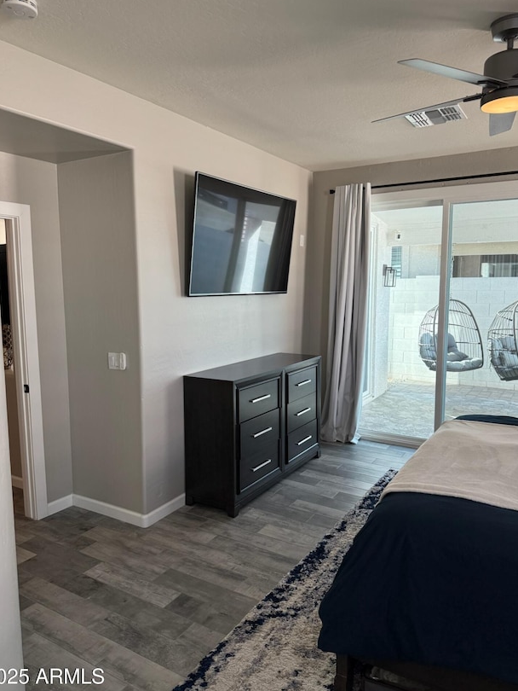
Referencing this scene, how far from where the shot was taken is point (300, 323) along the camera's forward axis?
5191 millimetres

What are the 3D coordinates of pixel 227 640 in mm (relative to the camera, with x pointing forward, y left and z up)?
(2254, 137, -1297)

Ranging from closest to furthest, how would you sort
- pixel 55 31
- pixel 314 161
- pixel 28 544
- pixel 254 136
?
pixel 55 31 → pixel 28 544 → pixel 254 136 → pixel 314 161

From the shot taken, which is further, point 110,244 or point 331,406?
point 331,406

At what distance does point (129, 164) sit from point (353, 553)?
99.0 inches

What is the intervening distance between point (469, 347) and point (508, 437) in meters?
2.11

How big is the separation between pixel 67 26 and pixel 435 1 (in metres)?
1.57

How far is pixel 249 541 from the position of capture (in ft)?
10.3

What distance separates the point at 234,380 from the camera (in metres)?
3.40

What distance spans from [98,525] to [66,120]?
8.10 ft

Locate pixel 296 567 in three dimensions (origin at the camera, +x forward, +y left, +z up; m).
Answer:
(2.82, -0.20, -1.22)

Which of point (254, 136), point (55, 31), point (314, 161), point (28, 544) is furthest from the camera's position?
point (314, 161)

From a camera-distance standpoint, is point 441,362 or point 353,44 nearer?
point 353,44

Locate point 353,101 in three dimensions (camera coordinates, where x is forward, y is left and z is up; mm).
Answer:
(3151, -578, 1500)

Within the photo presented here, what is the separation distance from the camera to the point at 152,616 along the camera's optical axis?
8.01ft

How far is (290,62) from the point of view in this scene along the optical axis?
261 cm

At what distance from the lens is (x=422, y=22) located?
2224 mm

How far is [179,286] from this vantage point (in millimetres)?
3525

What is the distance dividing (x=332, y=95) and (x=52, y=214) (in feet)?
6.42

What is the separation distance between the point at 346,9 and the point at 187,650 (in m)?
2.79

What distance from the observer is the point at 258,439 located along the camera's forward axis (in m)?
3.68

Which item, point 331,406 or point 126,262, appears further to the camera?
point 331,406

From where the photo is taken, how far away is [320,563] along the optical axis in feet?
9.36
